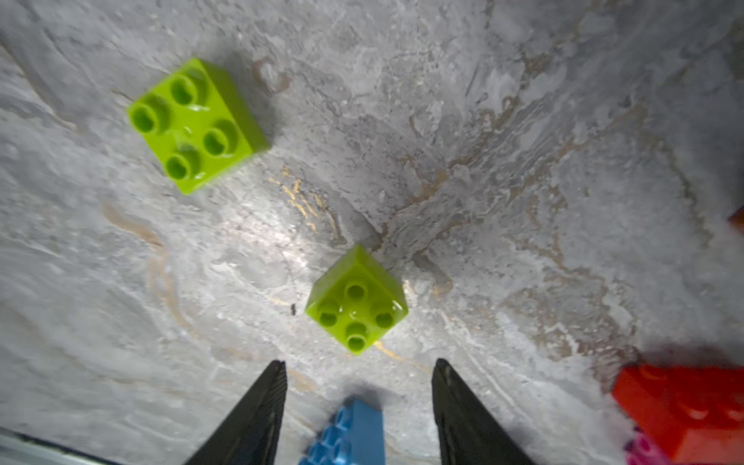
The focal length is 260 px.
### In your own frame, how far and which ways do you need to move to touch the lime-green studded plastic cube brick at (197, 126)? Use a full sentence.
Seen from the gripper's frame, the fingertips reach the lime-green studded plastic cube brick at (197, 126) by moving 5.5 centimetres left, 7.7 centimetres up and 2.9 centimetres forward.

